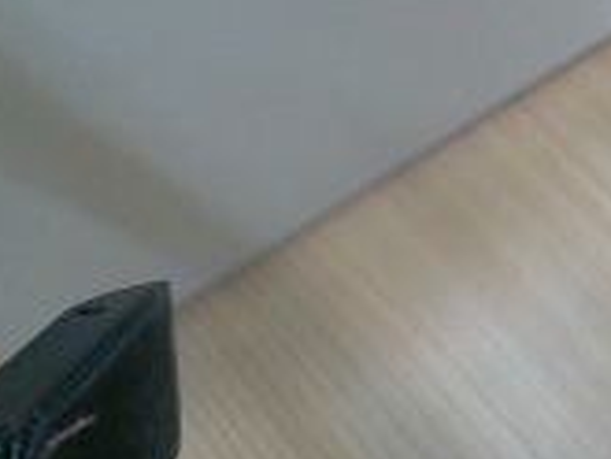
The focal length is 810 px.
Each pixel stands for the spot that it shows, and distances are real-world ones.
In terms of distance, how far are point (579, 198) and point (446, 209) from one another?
48 mm

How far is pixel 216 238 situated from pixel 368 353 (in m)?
0.061

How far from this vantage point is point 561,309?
0.838 feet

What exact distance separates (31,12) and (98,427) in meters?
0.128

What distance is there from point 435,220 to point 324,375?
0.071 m

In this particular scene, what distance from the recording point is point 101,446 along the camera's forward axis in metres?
0.079

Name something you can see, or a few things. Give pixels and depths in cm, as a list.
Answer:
- bin [231,75]: 22.4 cm

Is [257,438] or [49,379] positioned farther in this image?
[257,438]

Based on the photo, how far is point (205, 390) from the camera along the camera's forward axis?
0.258 meters

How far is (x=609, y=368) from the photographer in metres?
0.240

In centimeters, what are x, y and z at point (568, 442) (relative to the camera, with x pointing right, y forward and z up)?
(7.8, 22.8, -6.3)

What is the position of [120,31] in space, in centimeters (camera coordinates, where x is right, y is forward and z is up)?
(-4.2, 19.7, 4.5)

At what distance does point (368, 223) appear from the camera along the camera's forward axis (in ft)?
0.944

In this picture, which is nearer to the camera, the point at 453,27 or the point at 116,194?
the point at 116,194

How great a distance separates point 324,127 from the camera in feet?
0.849

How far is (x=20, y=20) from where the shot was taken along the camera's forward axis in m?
0.182

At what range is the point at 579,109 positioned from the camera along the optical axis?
30.6cm

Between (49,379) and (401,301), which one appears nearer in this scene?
(49,379)
